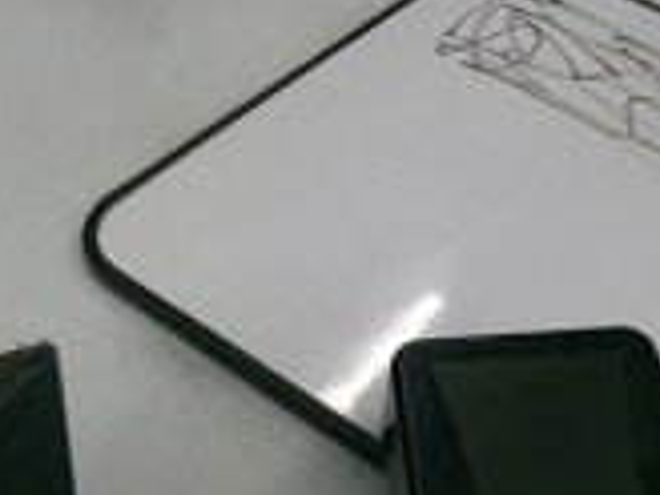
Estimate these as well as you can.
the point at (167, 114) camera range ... 26cm
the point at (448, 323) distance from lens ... 20cm
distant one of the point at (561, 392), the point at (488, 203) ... the point at (488, 203)
